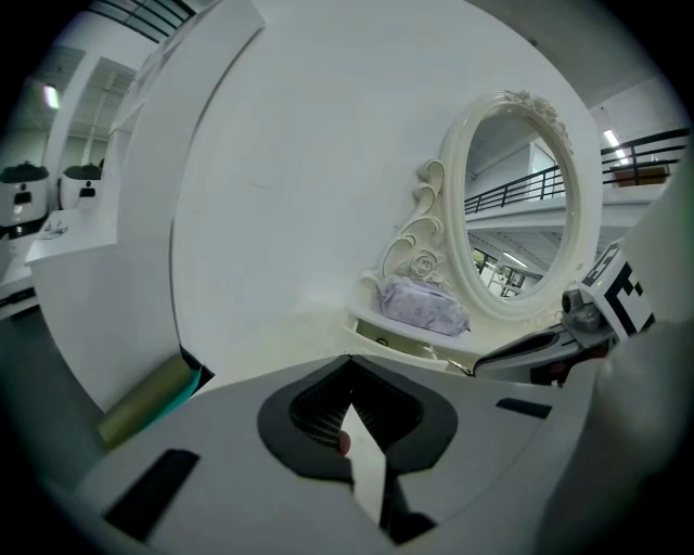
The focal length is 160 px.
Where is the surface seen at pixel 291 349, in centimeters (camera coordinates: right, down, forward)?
(-9.3, 12.0, 24.6)

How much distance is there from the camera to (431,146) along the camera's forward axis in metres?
0.296

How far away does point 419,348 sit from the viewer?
10.75 inches

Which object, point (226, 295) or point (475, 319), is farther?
point (226, 295)

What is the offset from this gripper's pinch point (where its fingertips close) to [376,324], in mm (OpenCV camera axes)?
(37, 23, 139)

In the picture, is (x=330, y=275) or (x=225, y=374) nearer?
(x=225, y=374)

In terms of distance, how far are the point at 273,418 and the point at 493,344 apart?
0.463m

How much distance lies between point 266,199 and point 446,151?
18.26 inches

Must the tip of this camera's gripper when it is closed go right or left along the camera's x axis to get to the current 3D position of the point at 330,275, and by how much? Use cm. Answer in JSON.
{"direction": "left", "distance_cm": 5.4}

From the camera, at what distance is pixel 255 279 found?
1.488ft

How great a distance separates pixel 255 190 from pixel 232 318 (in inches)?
17.28

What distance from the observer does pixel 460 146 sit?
0.261 metres

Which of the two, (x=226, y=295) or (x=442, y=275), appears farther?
(x=226, y=295)

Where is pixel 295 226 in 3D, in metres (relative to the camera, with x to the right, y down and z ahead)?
(-0.137, -0.130, 0.403)

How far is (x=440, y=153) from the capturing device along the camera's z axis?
29.3 centimetres

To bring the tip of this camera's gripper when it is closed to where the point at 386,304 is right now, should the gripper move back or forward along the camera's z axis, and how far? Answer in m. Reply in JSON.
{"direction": "forward", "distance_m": 0.143}

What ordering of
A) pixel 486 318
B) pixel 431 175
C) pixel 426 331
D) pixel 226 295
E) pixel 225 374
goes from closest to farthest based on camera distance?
1. pixel 225 374
2. pixel 426 331
3. pixel 431 175
4. pixel 486 318
5. pixel 226 295

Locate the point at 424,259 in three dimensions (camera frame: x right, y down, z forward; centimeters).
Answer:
(16.1, -3.5, 32.7)

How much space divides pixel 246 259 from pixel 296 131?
39.1cm

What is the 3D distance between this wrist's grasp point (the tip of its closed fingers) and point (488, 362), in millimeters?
136

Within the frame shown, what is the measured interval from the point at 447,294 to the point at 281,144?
54.2 cm

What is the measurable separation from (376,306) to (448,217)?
240 mm

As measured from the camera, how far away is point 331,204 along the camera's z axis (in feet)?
1.239

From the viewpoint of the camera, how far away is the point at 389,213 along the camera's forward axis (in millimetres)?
362

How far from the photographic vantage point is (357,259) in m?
0.397

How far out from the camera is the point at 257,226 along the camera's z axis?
419mm

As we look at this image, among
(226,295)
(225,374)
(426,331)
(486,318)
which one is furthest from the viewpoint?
(226,295)
